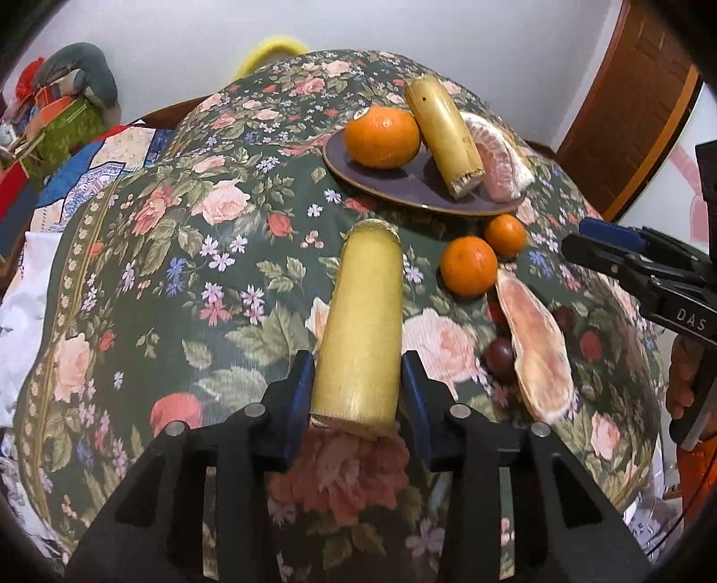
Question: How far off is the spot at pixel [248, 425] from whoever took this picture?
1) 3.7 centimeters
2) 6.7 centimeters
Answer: 2)

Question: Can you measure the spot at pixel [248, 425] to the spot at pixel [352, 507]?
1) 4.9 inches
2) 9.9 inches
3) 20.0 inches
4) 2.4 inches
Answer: 4)

